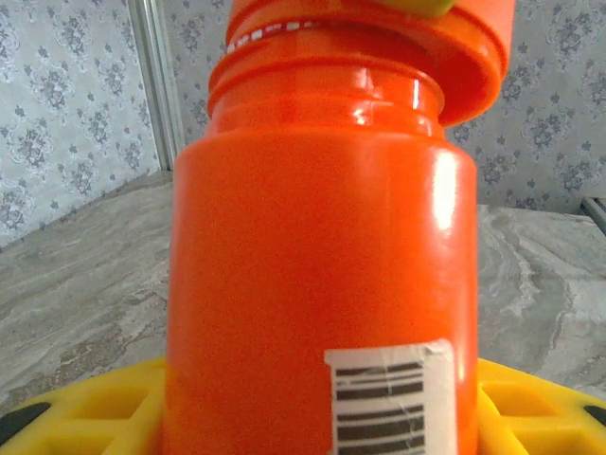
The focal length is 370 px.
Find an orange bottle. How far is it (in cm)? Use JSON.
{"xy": [322, 266], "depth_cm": 4.6}
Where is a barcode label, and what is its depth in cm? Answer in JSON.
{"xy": [393, 399], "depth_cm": 4.6}
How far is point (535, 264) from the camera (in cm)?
41.1
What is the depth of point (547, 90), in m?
0.525
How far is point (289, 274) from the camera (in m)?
0.046
